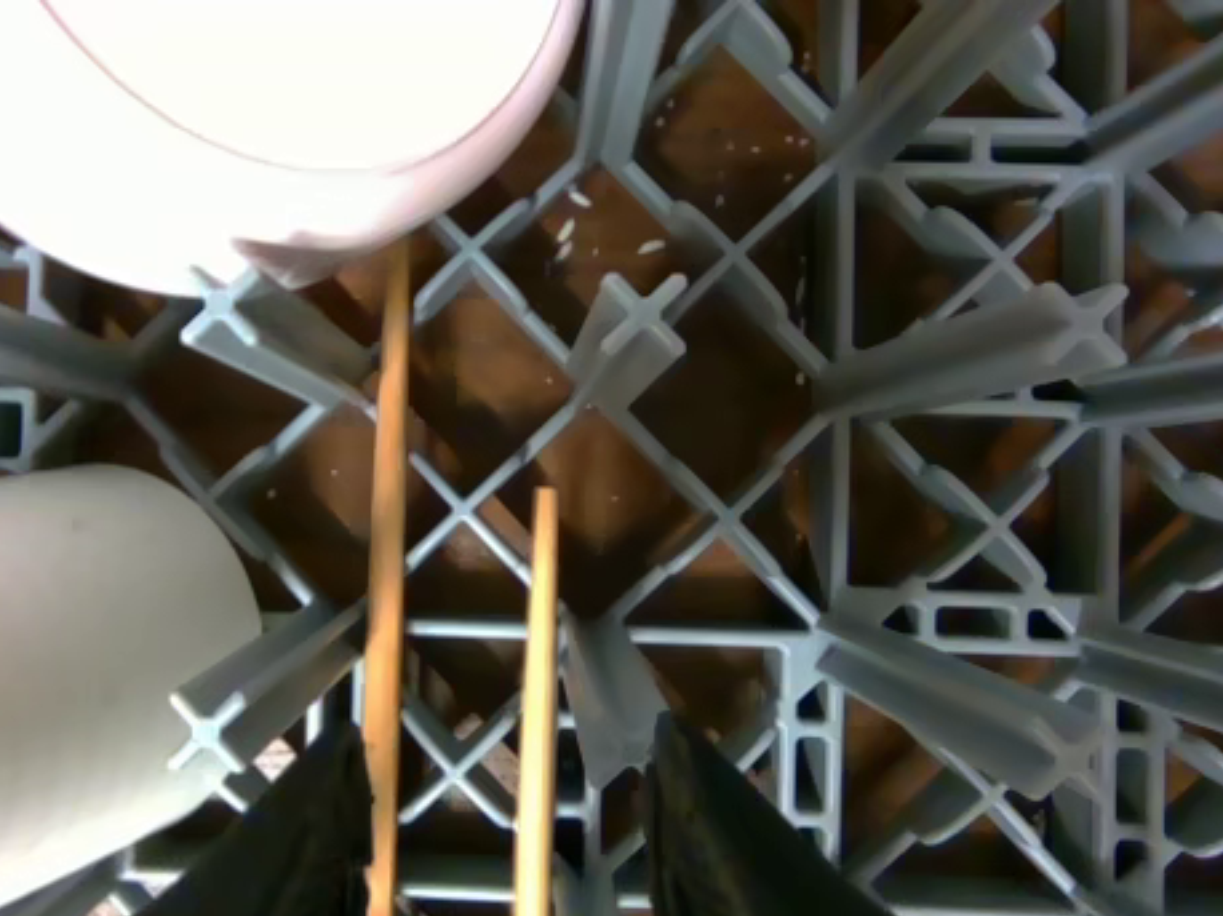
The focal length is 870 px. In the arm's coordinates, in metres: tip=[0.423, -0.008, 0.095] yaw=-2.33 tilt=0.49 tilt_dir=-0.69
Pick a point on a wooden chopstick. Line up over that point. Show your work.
Wooden chopstick: at (383, 652)
Going straight down, the gripper lands at: (507, 663)
Gap right in the picture ≈ -0.025 m
Gap up in the picture ≈ 0.003 m
Picture right, in the arm's axes = (cos(yaw), sin(yaw)) = (cos(-2.33), sin(-2.33)) = (-0.688, -0.725)
Picture up, in the arm's axes = (-sin(yaw), cos(yaw)) = (0.725, -0.688)
Move = gap right · picture right + gap up · picture up = -0.025 · (-0.688, -0.725) + 0.003 · (0.725, -0.688) = (0.019, 0.016) m
Goal = tip + move = (0.423, -0.008) + (0.019, 0.016) = (0.442, 0.008) m
Length of the move = √(0.019² + 0.016²) = 0.025 m
Lined up already (within 0.02 m)? 0.025 ≥ 0.02, so no
